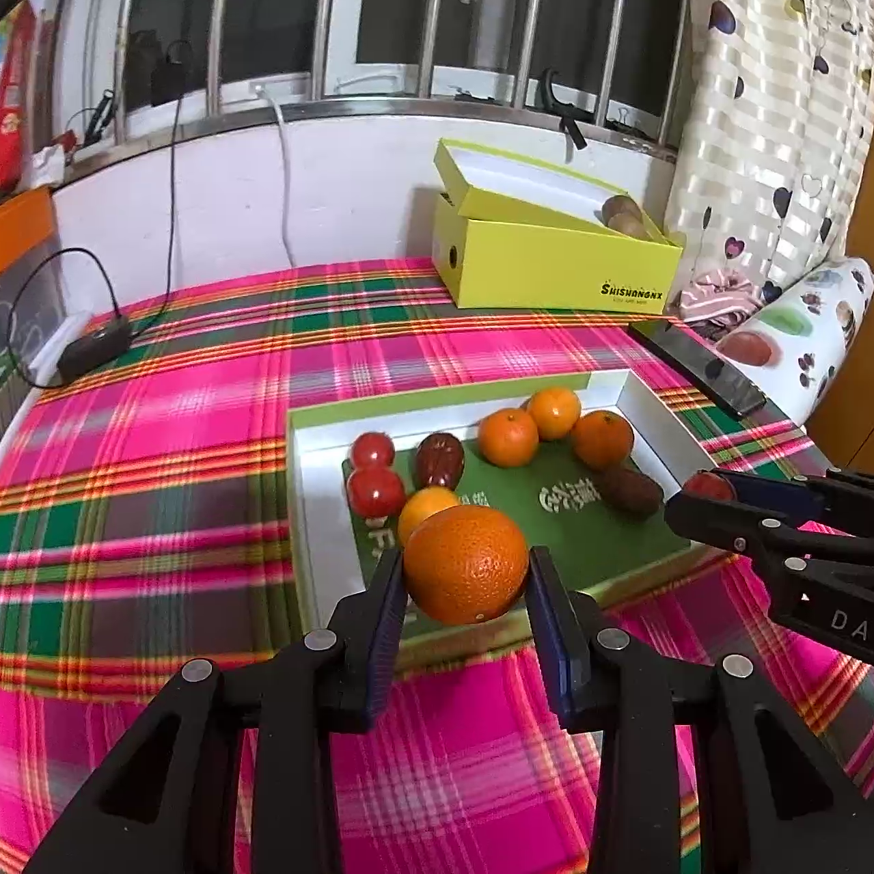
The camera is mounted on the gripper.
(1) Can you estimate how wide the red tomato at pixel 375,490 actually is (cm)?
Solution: The red tomato at pixel 375,490: about 3.0 centimeters.
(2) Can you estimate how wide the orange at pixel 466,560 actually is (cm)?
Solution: The orange at pixel 466,560: about 3.4 centimeters.
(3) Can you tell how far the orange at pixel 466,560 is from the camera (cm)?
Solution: I'd estimate 10.5 centimeters.
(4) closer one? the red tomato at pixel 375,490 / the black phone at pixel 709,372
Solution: The red tomato is the nearer one.
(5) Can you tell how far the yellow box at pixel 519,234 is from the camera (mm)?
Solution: Approximately 370 millimeters.
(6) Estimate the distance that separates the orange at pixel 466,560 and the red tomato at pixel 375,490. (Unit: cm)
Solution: ~11.7 centimeters
